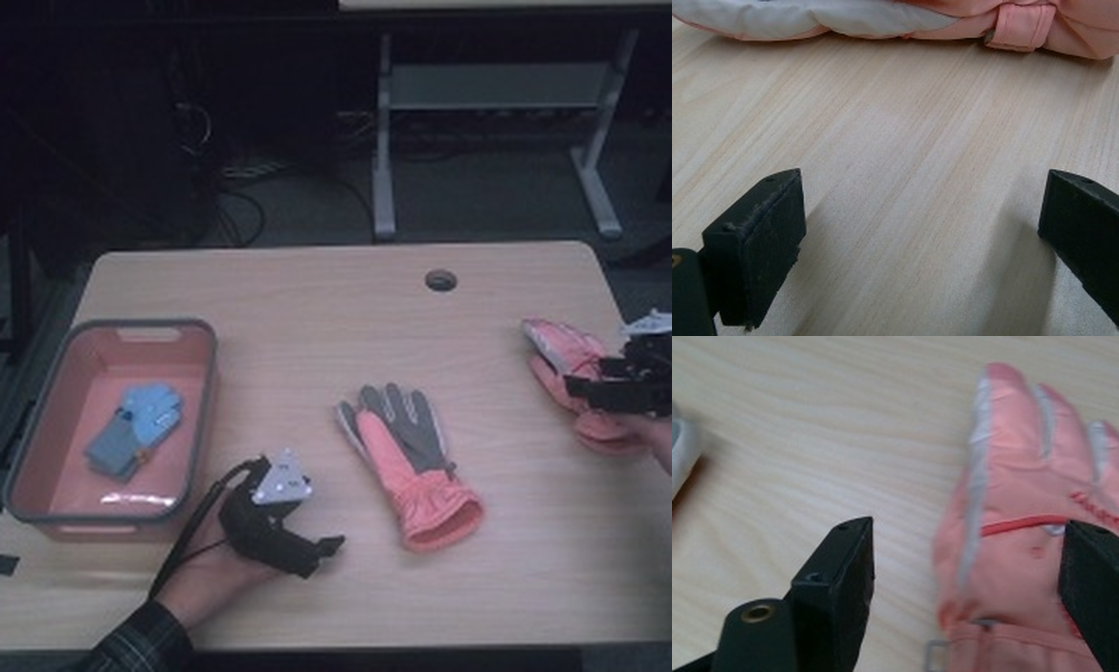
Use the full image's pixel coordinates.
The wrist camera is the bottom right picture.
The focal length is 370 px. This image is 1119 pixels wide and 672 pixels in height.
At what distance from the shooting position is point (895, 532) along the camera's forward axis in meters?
0.200

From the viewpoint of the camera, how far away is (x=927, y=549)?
7.57 inches

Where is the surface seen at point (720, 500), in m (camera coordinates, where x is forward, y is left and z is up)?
(0.227, 0.103, 0.002)

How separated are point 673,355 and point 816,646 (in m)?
0.324

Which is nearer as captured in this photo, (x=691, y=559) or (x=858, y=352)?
(x=691, y=559)

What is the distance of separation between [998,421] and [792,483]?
13.0cm

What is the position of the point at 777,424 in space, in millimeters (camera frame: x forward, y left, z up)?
(255, 78, 53)

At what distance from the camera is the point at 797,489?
224mm

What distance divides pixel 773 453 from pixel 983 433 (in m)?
0.144

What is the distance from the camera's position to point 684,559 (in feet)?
0.683

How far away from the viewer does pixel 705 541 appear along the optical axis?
0.213m

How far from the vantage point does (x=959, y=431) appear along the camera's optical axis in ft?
0.762

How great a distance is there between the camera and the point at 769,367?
289 millimetres

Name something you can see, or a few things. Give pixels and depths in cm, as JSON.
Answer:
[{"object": "pink ski glove", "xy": [1047, 542], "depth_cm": 12.5}]

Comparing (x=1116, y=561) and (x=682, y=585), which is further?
(x=682, y=585)

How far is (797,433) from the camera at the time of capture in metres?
0.248

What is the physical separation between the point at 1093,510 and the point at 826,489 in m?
0.146

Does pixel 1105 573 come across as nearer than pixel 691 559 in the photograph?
Yes
